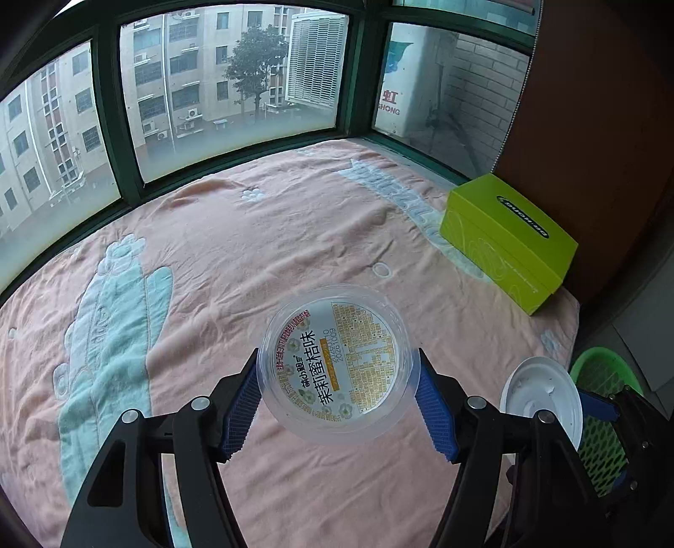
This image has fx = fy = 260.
Compare the depth of the lime green box @ (510, 240) and the point at (315, 385); which is closer to the camera? the point at (315, 385)
Let me know the depth of the pink blanket @ (253, 253). (in m) 0.337 m
Do you think the point at (159, 314) or the point at (151, 393) is closer to the camera? the point at (151, 393)
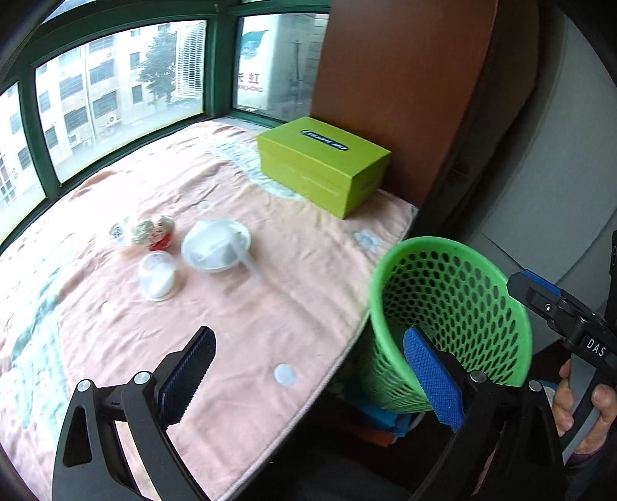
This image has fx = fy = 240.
Compare the depth of the dark oval label @ (325, 140) and the small white lidded plastic cup @ (159, 276); which is closer to the camera? the small white lidded plastic cup
Let me know the depth of the point at (214, 414). (in m) 0.185 m
Do you think the point at (344, 152) or the white round plastic bowl @ (216, 245) is closer to the camera? the white round plastic bowl @ (216, 245)
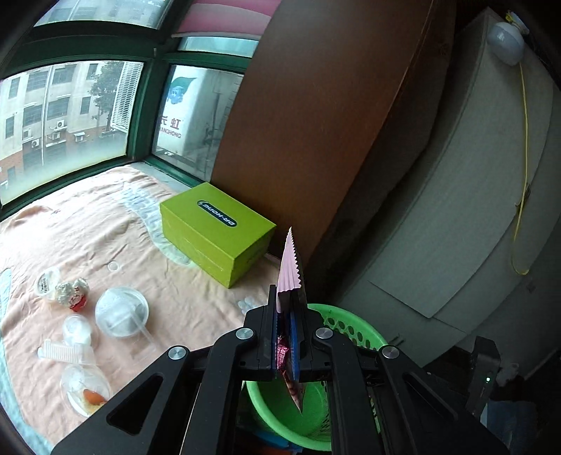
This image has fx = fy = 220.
Compare the depth of the point at (113, 127) and the green box @ (217, 230); which is closer to the camera? the green box @ (217, 230)
Let me know the depth of the point at (251, 99). (in m) 0.377 m
Do you think the point at (136, 146) or the point at (417, 199) is closer to the camera? the point at (417, 199)
